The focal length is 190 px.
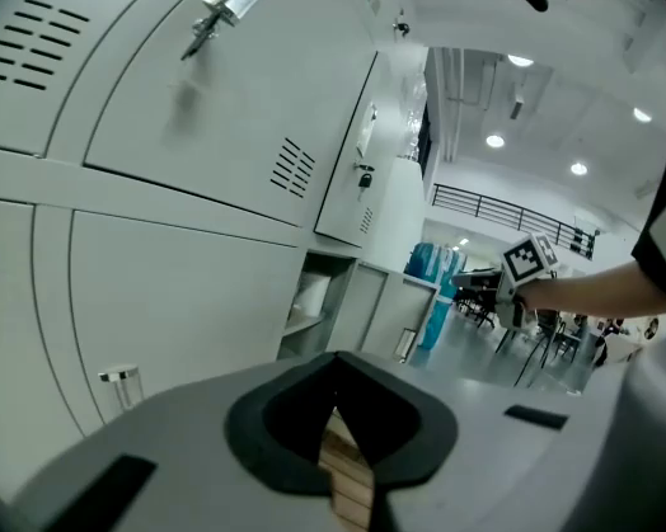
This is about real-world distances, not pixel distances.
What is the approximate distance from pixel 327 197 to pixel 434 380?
0.297m

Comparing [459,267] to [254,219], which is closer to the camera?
[254,219]

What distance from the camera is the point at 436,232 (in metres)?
5.505

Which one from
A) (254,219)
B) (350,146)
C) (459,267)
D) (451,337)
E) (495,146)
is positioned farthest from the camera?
(495,146)

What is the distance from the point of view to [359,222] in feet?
1.452

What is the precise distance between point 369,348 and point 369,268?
0.248 metres

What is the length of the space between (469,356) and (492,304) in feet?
6.448

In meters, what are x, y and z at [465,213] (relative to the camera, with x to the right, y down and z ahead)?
(4.117, -1.596, 5.130)

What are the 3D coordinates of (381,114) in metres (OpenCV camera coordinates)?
(0.113, -0.346, 0.362)

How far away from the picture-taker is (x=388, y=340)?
1.803 ft

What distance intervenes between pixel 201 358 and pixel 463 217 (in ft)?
21.982

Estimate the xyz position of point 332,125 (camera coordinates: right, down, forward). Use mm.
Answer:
(-1, -222, 259)

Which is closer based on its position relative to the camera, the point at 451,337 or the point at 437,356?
the point at 437,356

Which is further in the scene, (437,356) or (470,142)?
(470,142)

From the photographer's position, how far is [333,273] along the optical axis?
0.583 meters

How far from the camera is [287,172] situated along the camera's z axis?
0.226m

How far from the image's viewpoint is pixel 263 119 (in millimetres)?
168

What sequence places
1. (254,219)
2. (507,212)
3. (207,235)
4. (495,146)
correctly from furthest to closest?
1. (507,212)
2. (495,146)
3. (254,219)
4. (207,235)

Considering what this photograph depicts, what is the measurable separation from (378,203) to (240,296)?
1.446 feet

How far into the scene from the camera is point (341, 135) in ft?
0.940

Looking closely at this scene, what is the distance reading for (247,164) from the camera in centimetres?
17.6

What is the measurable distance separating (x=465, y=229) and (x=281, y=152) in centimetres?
652.5

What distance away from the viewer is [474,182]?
493.1cm
